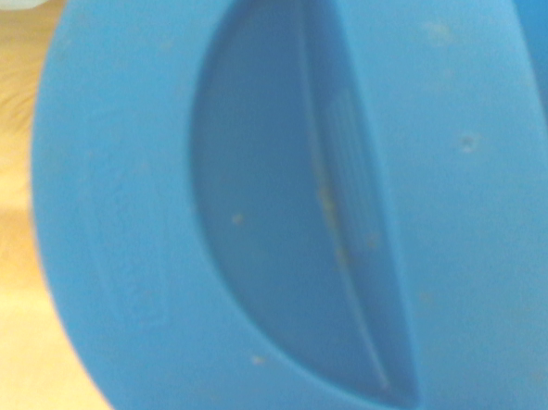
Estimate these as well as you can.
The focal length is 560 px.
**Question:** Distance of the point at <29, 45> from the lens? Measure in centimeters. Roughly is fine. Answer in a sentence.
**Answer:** From the viewpoint of this photo, the point at <29, 45> is 39cm away.

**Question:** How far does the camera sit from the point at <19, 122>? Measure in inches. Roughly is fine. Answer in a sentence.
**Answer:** The point at <19, 122> sits 15in from the camera.

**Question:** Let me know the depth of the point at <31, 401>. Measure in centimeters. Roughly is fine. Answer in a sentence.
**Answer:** From the viewpoint of this photo, the point at <31, 401> is 35cm away.

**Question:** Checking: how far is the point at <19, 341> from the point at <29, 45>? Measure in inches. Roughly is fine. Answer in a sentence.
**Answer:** The distance separating the point at <19, 341> and the point at <29, 45> is roughly 8in.

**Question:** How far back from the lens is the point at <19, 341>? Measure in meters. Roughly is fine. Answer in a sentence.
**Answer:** From the viewpoint of this photo, the point at <19, 341> is 0.36m away.

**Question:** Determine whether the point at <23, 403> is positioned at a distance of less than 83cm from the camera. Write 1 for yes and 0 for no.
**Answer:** 1

